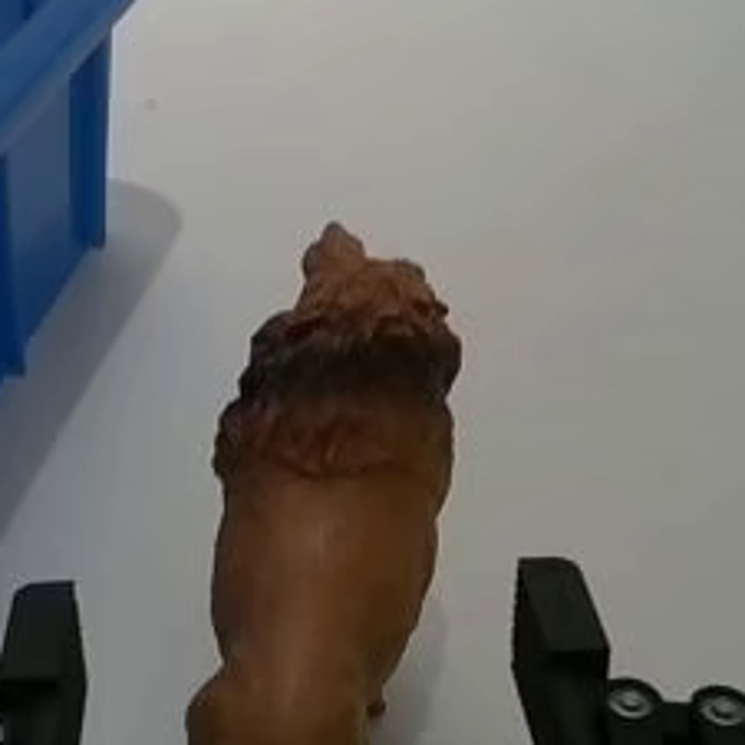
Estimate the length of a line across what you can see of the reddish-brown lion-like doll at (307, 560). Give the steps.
Actual size ≈ 2.9 cm
Edge pixels: (216, 548), (428, 578)
Size in pixels = √((428 - 216)² + (578 - 548)²) = 214 px
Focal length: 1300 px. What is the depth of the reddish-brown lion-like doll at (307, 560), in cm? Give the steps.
Distance from the camera = focal length × actual size / size in pixels = 1300 × 2.9 / 214 = 17.6 cm
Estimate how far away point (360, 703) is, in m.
0.156
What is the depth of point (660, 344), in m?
0.295
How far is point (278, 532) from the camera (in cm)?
17.0
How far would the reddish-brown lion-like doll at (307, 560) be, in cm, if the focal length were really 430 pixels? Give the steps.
Distance from the camera = focal length × actual size / size in pixels = 430 × 2.9 / 214 = 5.8 cm
